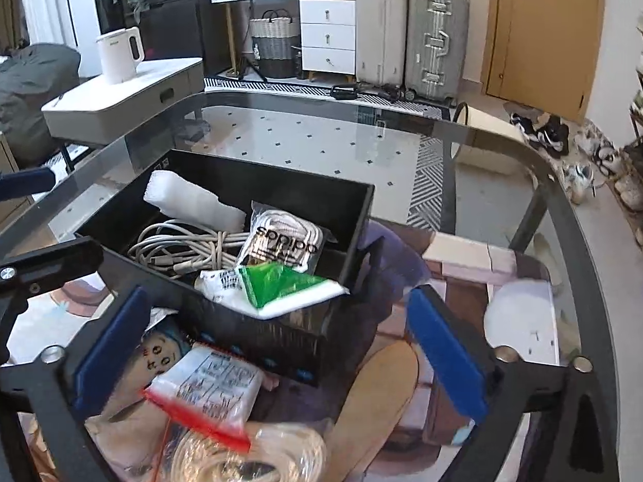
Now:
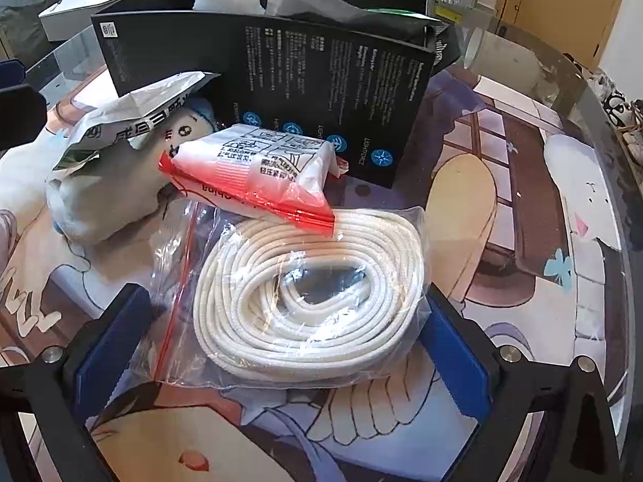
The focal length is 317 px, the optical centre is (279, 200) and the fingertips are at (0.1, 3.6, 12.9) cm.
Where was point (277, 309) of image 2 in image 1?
[221, 481]
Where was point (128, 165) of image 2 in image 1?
[118, 368]
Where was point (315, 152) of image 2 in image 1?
[242, 393]
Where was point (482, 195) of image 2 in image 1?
[401, 384]
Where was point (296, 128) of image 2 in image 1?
[239, 350]
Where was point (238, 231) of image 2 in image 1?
[194, 434]
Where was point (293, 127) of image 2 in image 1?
[237, 350]
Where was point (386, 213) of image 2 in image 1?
[298, 427]
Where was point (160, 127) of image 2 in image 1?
[139, 348]
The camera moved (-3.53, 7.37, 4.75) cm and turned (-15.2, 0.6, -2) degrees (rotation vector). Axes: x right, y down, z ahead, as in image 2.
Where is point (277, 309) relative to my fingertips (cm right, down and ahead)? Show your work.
Same point in image 1: (221, 481)
Lens distortion: too large to triangulate
Depth by eye ≈ 9.7 cm
Right of the camera = (x - centre x) × depth / focal length = (277 - 279) × 9.7 / 317 = -0.1 cm
Down from the camera = (y - centre y) × depth / focal length = (309 - 200) × 9.7 / 317 = 3.3 cm
From the fingertips = (right, down, depth) - fingertips = (-0.1, 3.3, 9.7) - (0.1, 3.6, 12.9) = (-0.2, -0.3, -3.2) cm
Between the fingers? maybe
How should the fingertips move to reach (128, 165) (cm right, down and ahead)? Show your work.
Same point in image 1: (118, 368)
Lens distortion: too large to triangulate
Depth by eye ≈ 12.3 cm
Right of the camera ≈ -6.4 cm
Down from the camera ≈ -1.5 cm
From the fingertips = (right, down, depth) - fingertips = (-6.4, -1.5, 12.3) - (0.1, 3.6, 12.9) = (-6.5, -5.1, -0.6) cm
Between the fingers? no
